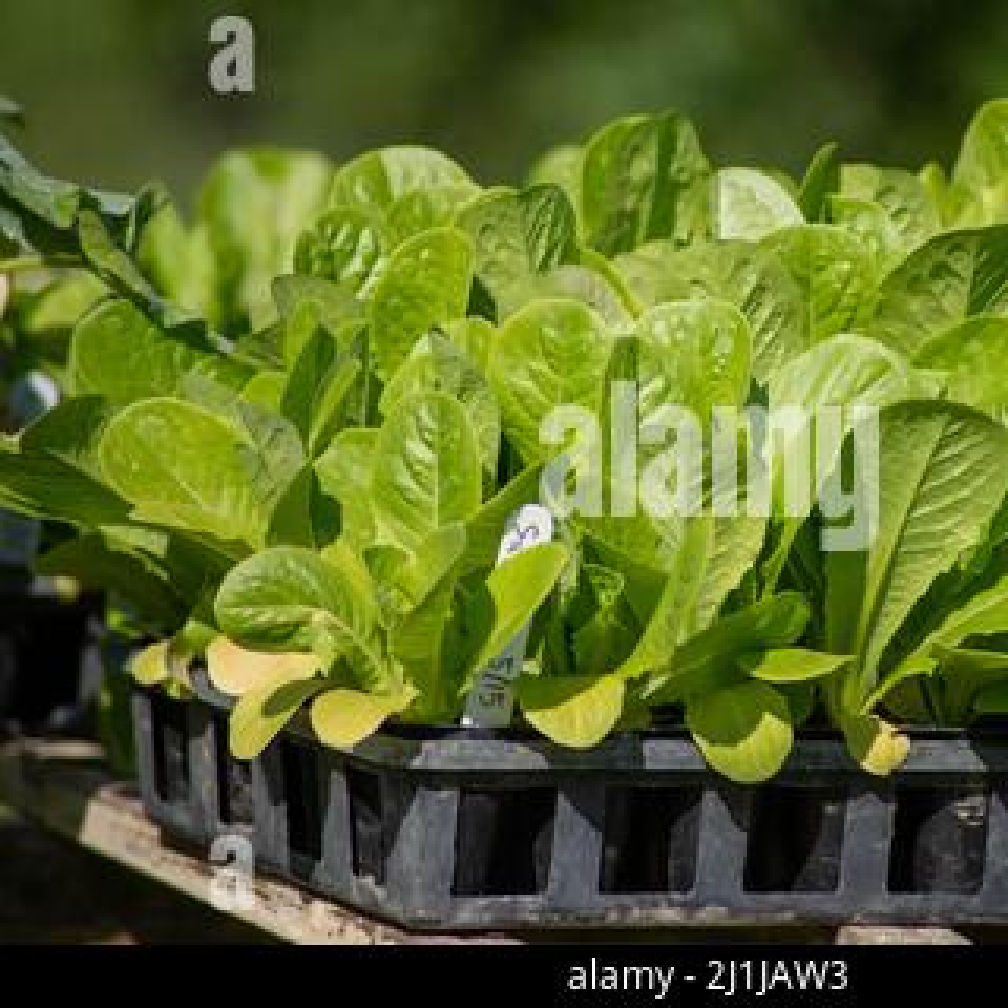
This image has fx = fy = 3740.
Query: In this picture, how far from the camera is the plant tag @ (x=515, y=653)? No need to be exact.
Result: The plant tag @ (x=515, y=653) sits about 1.07 meters away.
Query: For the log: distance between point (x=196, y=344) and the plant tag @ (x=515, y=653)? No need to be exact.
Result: About 0.20 meters.
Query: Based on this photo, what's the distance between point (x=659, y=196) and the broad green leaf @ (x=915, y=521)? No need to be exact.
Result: I get 0.22 meters.
